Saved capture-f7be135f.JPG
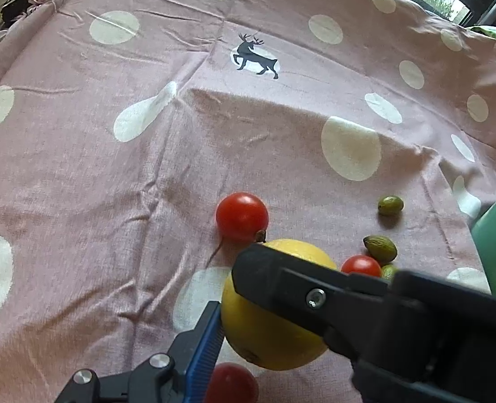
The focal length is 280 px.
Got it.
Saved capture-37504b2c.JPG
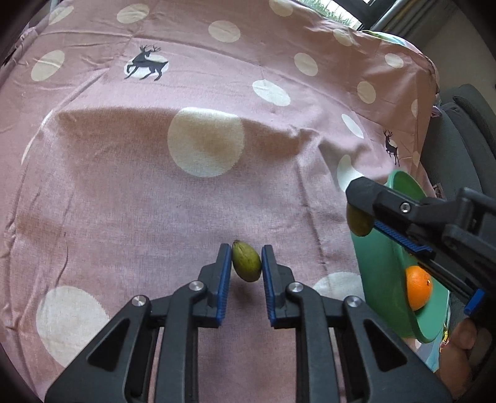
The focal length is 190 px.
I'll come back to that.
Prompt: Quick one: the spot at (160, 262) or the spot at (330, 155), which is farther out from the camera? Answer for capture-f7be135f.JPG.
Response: spot at (330, 155)

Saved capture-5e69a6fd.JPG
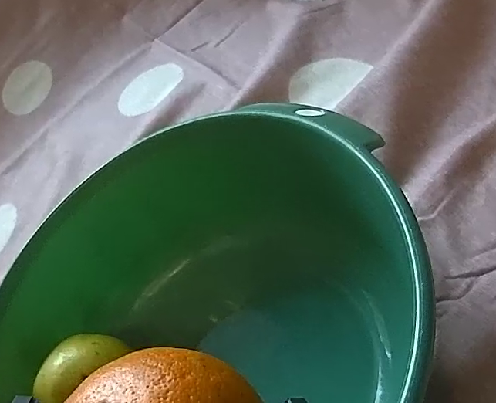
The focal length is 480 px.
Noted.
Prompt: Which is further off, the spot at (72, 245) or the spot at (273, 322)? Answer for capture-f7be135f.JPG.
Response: spot at (72, 245)

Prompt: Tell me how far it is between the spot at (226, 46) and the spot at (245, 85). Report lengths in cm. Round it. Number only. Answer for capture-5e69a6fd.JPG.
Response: 9

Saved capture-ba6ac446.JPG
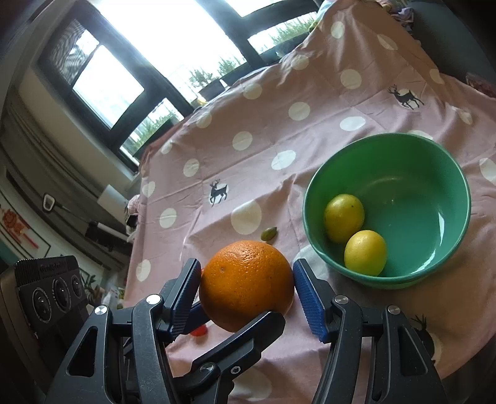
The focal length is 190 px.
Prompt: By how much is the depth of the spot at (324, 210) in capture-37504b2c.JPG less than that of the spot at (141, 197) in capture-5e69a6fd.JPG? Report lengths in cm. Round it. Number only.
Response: 8

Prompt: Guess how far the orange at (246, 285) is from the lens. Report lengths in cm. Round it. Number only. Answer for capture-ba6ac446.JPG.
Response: 10

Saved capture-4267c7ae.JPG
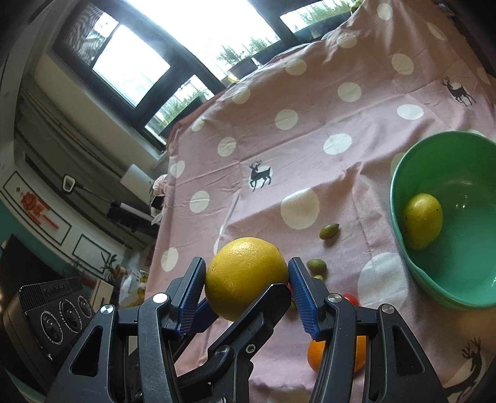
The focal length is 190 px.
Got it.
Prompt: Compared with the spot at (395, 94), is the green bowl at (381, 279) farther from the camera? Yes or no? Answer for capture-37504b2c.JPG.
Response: no

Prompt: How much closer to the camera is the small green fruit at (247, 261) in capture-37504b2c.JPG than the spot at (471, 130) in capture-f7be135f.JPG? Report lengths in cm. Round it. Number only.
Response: 33

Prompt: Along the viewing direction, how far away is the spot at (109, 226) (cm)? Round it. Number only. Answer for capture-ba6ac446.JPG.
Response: 131

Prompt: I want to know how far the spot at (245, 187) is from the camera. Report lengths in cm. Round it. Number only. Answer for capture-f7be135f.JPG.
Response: 20

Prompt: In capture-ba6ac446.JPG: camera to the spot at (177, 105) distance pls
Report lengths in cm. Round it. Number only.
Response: 109

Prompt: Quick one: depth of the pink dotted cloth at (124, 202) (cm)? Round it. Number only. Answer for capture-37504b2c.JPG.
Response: 12

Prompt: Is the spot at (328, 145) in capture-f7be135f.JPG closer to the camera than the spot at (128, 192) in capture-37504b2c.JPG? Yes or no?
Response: no

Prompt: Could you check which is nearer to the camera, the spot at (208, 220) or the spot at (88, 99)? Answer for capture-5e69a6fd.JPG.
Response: spot at (208, 220)

